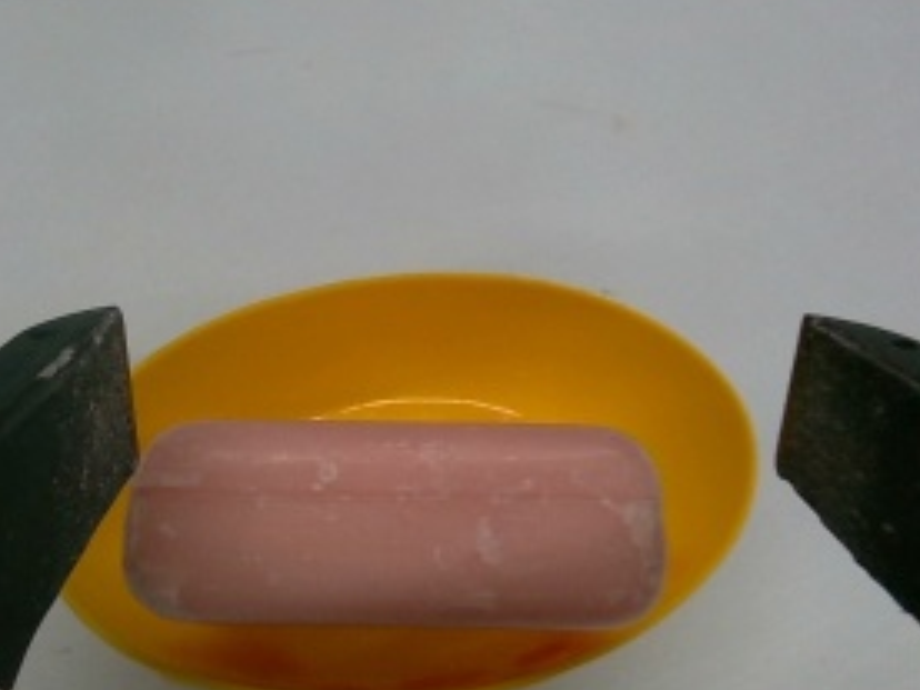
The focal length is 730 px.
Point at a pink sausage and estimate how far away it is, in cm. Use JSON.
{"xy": [395, 528], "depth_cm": 10.0}
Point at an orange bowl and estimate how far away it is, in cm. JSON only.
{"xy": [578, 351], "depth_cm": 15.4}
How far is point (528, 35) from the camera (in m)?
0.273
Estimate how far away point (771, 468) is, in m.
0.190
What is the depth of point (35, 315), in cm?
20.0
